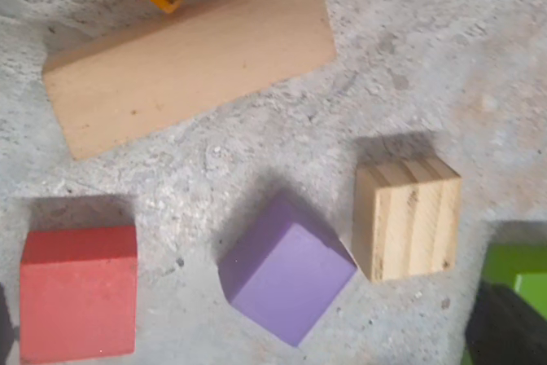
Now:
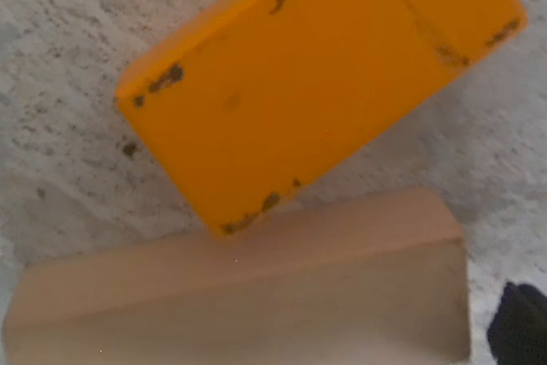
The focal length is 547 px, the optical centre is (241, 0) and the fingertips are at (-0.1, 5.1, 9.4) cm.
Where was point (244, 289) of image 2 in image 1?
[189, 34]
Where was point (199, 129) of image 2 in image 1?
out of view
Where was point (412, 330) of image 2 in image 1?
[299, 36]
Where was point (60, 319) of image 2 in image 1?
[76, 60]
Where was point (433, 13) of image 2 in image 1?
out of view
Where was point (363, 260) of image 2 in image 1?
[256, 0]
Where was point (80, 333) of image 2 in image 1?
[91, 70]
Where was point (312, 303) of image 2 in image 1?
[232, 34]
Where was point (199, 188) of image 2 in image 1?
out of view
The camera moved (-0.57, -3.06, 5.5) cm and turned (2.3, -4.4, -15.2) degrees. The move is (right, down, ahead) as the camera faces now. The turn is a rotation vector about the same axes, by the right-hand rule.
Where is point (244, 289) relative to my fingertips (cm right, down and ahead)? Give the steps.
Same point in image 1: (189, 34)
Lens distortion: small
With the camera's turn undone = (189, 34) rotated by (-2.3, 4.4, 15.2) degrees = (221, 46)
Disparity in y = 46 - 289 = -243 px
Pixels from centre = 46 - 0 = 46 px
Depth = (focal length × move down - pixels from centre × move ahead) / disparity = (547 × (-3.06) - 46 × 5.5) / (-243) = (-1673.82 - 253) / (-243) = -1926.82 / (-243) = 7.9 cm
Right of the camera ≈ 0.1 cm
Down from the camera ≈ 3.9 cm
Offset = (right, down, depth) - fingertips = (0.1, 3.9, 7.9) - (-0.1, 5.1, 9.4) = (0.2, -1.2, -1.5) cm
Between the fingers? maybe
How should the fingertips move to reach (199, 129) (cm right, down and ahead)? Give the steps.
Same point in image 1: out of view, so can't triangulate
Depth by eye ≈ 8.1 cm
Right of the camera = (x - centre x) × depth / focal length = (199 - 241) × 8.1 / 547 = -0.6 cm
Down from the camera = (y - centre y) × depth / focal length = (129 - 0) × 8.1 / 547 = 1.9 cm
Offset = (right, down, depth) - fingertips = (-0.6, 1.9, 8.1) - (-0.1, 5.1, 9.4) = (-0.5, -3.2, -1.3) cm
Between the fingers? no
